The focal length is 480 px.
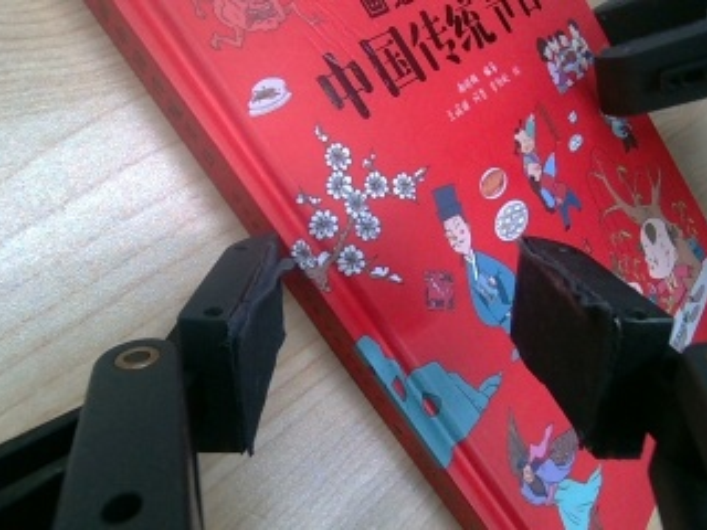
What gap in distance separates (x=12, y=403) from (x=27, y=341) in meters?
0.011

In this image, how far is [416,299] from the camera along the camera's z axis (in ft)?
0.384

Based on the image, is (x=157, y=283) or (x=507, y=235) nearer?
(x=157, y=283)

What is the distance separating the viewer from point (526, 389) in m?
0.120

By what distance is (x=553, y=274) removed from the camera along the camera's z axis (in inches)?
3.25

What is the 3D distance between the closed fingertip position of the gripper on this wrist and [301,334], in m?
0.026

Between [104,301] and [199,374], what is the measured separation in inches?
1.42

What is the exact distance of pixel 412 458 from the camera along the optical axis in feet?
0.393

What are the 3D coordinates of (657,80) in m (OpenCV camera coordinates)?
(0.101, -0.061, 0.159)

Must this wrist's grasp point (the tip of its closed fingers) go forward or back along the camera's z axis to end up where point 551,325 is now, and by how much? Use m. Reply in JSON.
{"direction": "back", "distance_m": 0.029}

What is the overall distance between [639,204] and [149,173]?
0.171 meters

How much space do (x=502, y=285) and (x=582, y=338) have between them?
5.1cm

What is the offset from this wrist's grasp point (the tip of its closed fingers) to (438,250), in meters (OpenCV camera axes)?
(0.013, -0.006, 0.012)

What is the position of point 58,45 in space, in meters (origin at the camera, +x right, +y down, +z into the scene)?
(-0.060, -0.045, 0.097)

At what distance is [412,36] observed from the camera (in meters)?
0.135

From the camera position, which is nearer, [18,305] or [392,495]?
[18,305]

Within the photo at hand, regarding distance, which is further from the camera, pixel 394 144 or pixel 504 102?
pixel 504 102

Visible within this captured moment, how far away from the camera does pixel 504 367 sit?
0.384 feet

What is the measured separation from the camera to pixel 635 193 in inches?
7.11

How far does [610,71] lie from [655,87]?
0.59 inches

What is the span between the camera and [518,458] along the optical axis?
121 millimetres

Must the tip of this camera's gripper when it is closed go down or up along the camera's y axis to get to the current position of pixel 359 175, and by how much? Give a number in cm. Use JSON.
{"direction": "up", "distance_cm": 2.3}

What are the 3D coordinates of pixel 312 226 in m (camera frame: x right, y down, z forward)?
(-0.008, -0.008, 0.096)

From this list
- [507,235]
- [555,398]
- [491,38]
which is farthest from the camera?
[491,38]

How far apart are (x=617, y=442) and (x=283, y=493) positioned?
67 millimetres

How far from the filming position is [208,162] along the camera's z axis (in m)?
0.104

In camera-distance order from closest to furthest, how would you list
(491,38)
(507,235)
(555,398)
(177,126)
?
(555,398) → (177,126) → (507,235) → (491,38)
